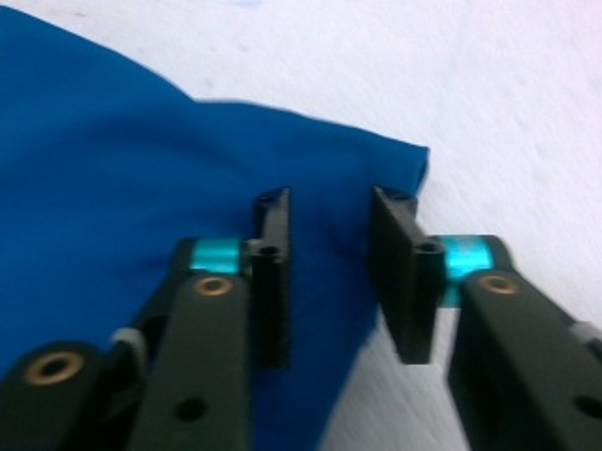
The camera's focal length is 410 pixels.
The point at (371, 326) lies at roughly 0.10 metres from the camera.
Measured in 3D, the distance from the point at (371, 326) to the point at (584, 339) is 0.04 metres.
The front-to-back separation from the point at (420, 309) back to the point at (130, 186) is 0.04 metres.
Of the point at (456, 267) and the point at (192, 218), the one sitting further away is the point at (192, 218).
